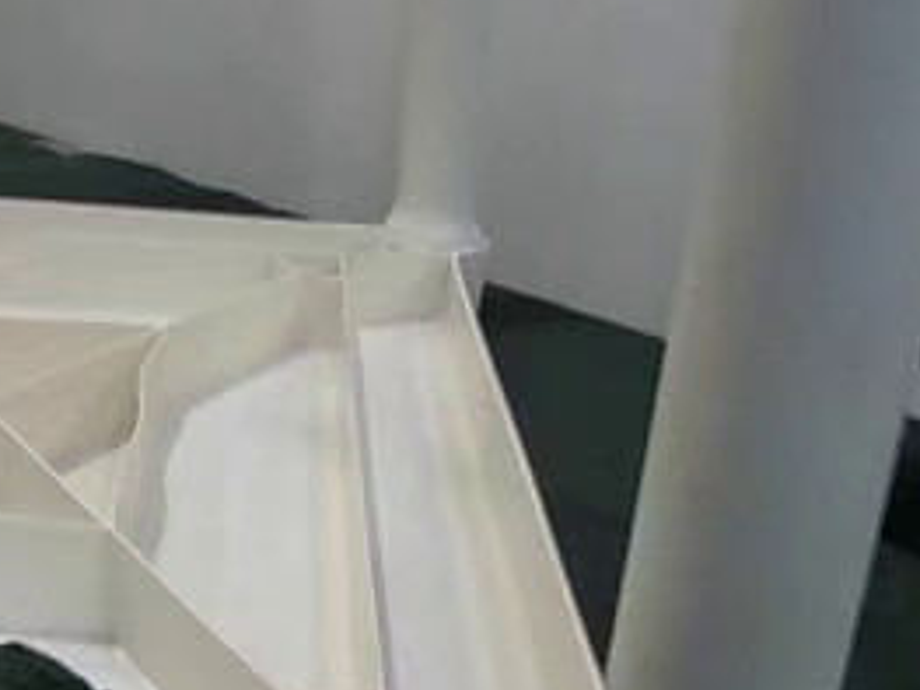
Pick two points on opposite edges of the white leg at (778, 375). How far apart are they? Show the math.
Actual span ≈ 3.0 cm
Opposite edges: (670, 353), (900, 400)
Apparent span = √((900 − 670)² + (400 − 353)²) = 235 px
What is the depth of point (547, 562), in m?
0.352
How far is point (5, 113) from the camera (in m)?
0.846
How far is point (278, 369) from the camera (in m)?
0.505
